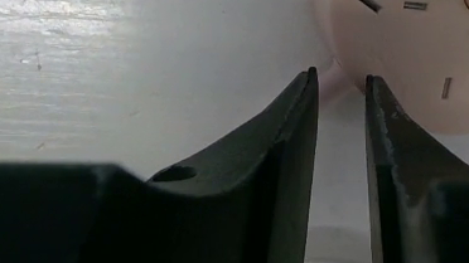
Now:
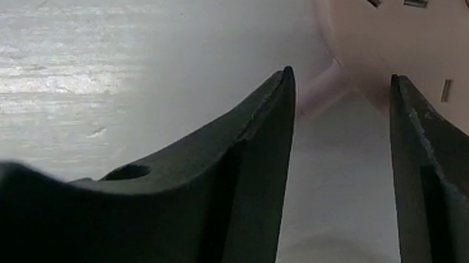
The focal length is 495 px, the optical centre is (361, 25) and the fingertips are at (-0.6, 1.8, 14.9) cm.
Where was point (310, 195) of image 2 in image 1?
[322, 188]
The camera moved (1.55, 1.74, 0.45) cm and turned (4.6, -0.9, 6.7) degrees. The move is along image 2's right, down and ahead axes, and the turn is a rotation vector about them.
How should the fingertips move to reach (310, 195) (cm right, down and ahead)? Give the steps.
Same point in image 1: (322, 188)
Lens distortion: small
Corrected for the turn = (322, 188) rotated by (-4.6, 0.9, -6.7) degrees = (351, 236)
Shift in x = 351 - 310 = 41 px
Pixels from centre = 351 - 361 = -10 px
Depth = (focal length · move right - pixels from centre · move ahead) / shift = (495 · 1.55 - (-10) · 0.45) / 41 = (767.25 - (-4.5)) / 41 = 771.75 / 41 = 18.8 cm
Right of the camera = (x - centre x) · depth / focal length = (310 - 361) · 18.8 / 495 = -1.9 cm
Down from the camera = (y - centre y) · depth / focal length = (195 - 25) · 18.8 / 495 = 6.5 cm
Offset = (right, down, depth) - fingertips = (-1.9, 6.5, 18.8) - (-0.6, 1.8, 14.9) = (-1.3, 4.7, 3.9) cm
Between the fingers? no
